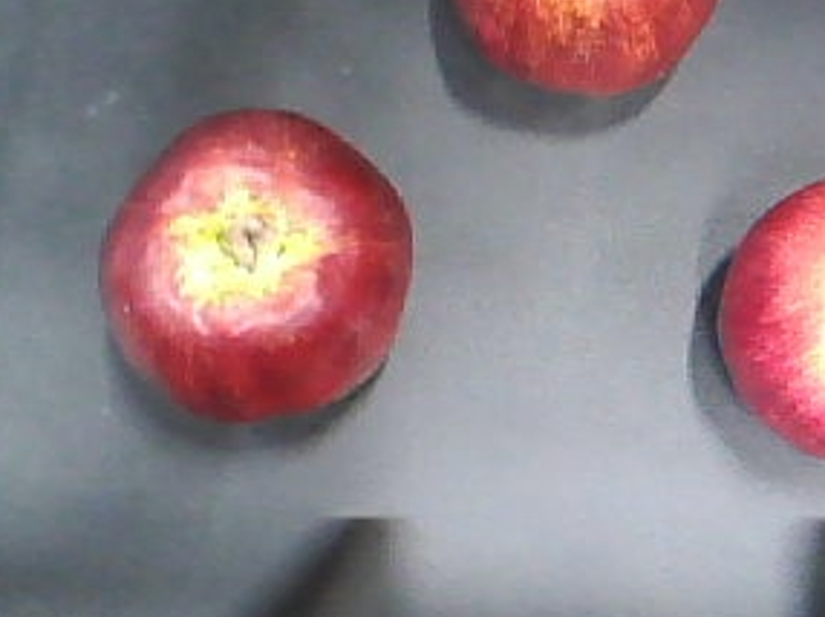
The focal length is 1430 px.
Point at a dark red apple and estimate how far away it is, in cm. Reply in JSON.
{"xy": [258, 246], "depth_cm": 32.2}
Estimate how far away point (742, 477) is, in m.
0.399
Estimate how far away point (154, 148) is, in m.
0.394
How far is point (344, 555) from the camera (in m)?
0.110
